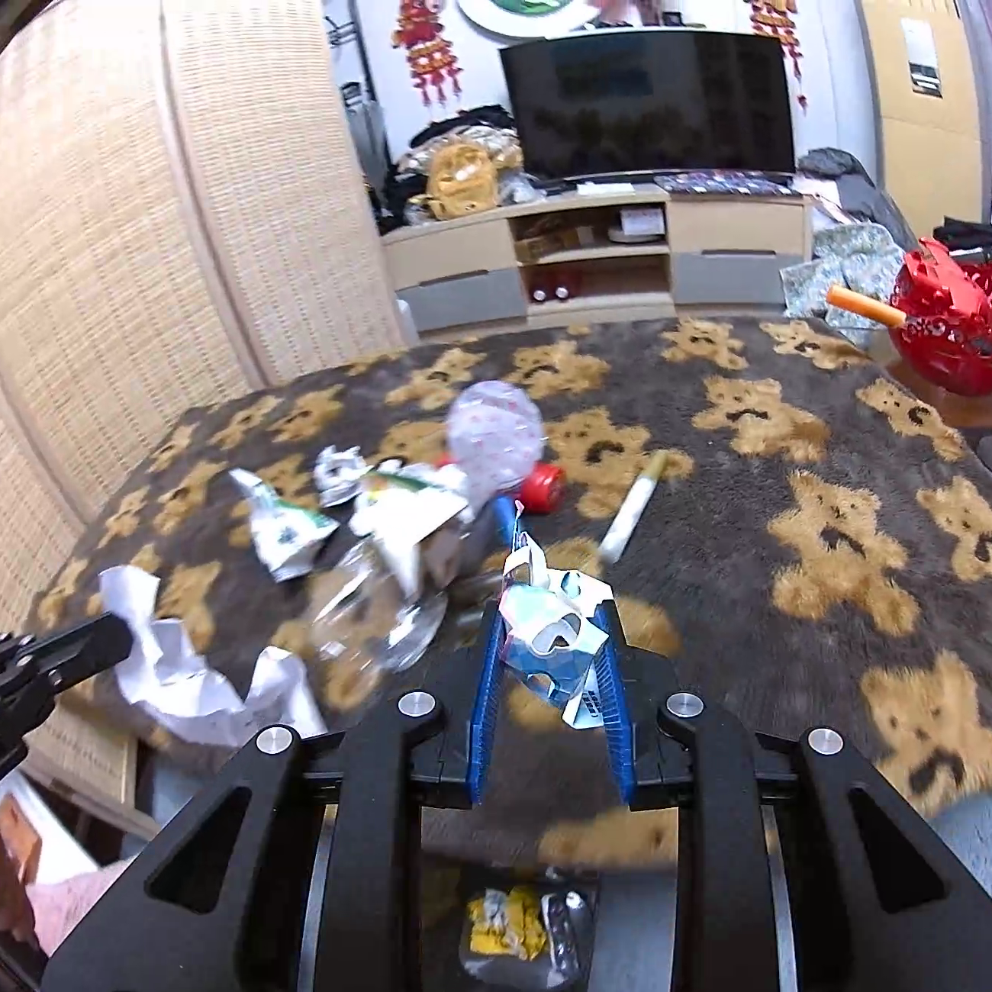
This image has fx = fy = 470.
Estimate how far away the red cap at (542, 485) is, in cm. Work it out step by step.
Physical size ~ 3.4 cm
Edge pixels: (536, 513), (547, 464)
Apparent size = sqrt((547 - 536)**2 + (513 - 464)**2) = 50 px
Distance from the camera = focal length * physical size / apparent size = 470 * 3.4 / 50 = 32.0 cm
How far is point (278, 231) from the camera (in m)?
0.734
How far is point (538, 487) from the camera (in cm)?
30.9
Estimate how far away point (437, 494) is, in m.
0.241
